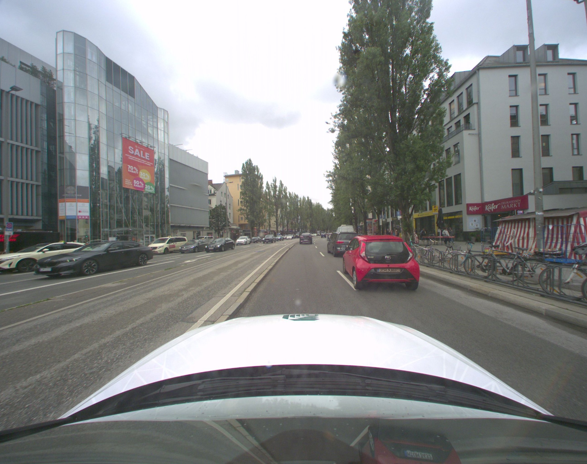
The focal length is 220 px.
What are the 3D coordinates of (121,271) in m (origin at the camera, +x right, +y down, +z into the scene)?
(-8.71, 1.96, 10.83)

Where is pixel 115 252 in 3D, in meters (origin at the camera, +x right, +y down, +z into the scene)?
(-9.35, 1.13, 11.27)

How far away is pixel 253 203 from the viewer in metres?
68.2

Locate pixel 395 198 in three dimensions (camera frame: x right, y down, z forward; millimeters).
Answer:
(10788, -3529, 24279)

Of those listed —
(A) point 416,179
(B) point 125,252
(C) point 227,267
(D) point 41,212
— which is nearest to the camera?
(C) point 227,267

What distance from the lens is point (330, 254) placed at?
1541 cm

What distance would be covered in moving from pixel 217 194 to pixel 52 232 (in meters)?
47.5

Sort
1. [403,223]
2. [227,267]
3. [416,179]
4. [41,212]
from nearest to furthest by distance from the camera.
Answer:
[227,267] < [416,179] < [403,223] < [41,212]

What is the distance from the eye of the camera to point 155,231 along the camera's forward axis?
112ft

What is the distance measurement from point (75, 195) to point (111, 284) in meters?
27.4

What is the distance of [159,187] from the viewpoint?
3512 cm

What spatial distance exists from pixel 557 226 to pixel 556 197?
15632 millimetres

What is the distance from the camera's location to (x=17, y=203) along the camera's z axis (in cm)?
2388

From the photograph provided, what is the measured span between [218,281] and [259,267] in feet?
8.31

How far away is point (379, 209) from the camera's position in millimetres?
24092

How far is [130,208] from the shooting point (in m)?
30.3

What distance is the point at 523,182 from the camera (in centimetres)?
2395

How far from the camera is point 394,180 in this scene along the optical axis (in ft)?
64.8

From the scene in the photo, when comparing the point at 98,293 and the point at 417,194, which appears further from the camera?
the point at 417,194

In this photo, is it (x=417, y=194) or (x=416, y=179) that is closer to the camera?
(x=416, y=179)

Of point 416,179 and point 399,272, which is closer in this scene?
point 399,272

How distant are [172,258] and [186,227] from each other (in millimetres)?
35561

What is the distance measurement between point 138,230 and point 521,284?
36.5 meters
